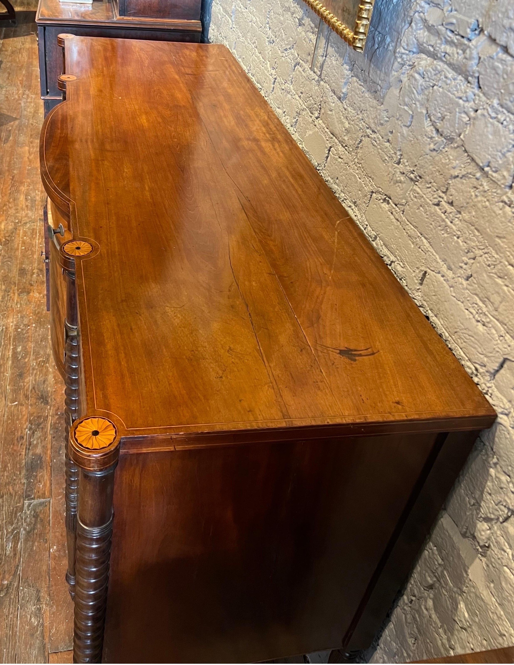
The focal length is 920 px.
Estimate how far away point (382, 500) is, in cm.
151.8
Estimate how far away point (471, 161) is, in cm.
146.2
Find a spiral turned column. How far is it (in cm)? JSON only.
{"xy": [93, 530], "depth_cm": 133.4}
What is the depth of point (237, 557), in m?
1.49
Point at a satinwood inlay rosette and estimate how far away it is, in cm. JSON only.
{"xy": [95, 433], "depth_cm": 127.1}
